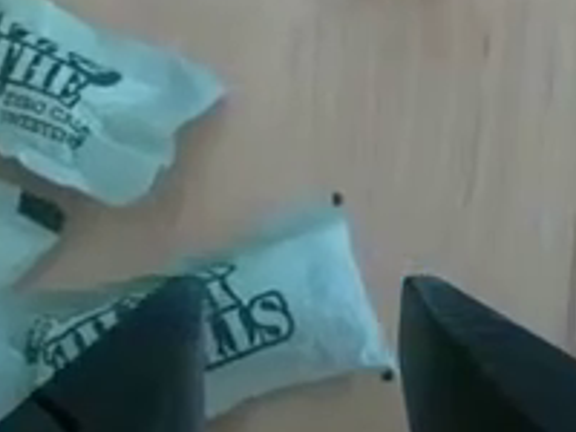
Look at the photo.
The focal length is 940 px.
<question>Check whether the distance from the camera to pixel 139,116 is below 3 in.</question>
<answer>no</answer>
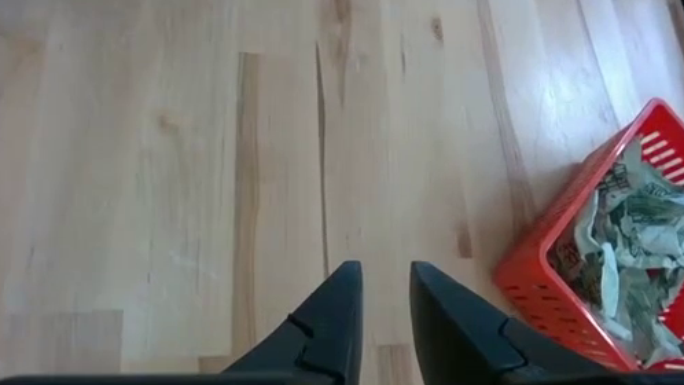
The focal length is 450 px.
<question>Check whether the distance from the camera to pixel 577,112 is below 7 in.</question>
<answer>no</answer>
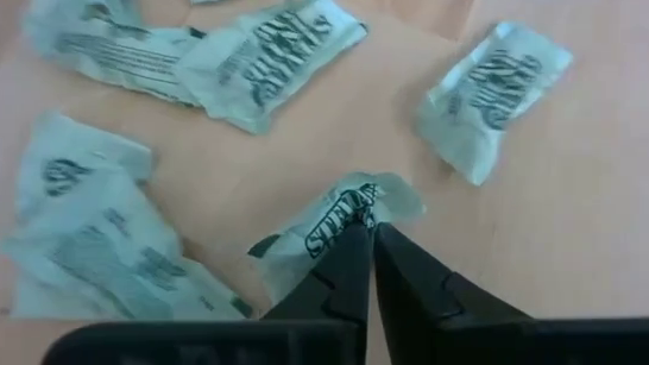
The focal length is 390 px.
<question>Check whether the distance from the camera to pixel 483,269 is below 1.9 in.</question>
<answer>no</answer>
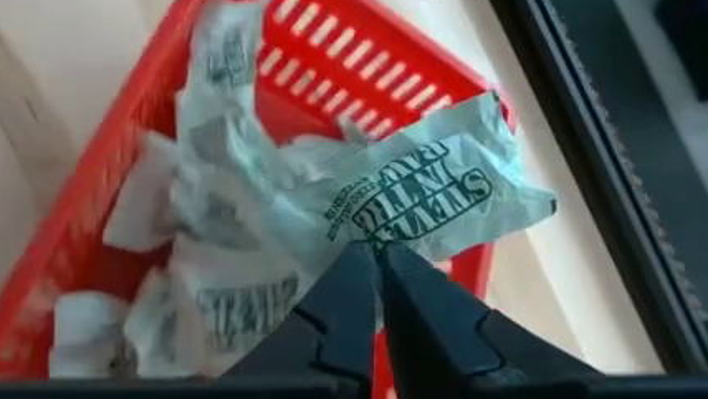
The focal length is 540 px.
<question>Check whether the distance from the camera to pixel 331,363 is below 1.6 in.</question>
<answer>no</answer>
